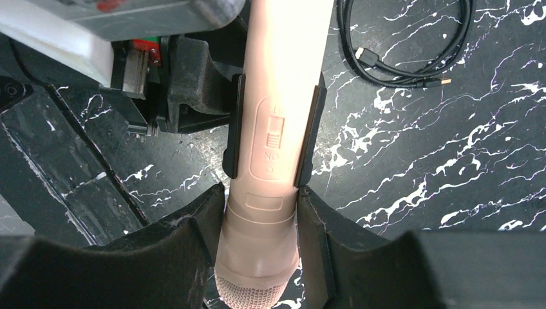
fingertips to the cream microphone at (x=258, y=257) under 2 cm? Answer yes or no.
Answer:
no
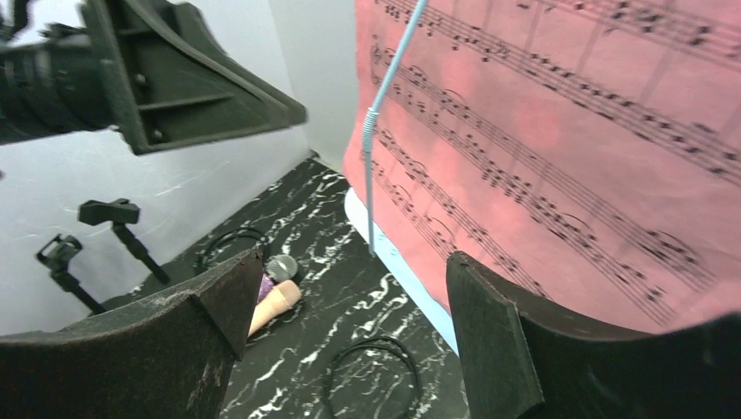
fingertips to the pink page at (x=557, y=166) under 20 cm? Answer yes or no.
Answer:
yes
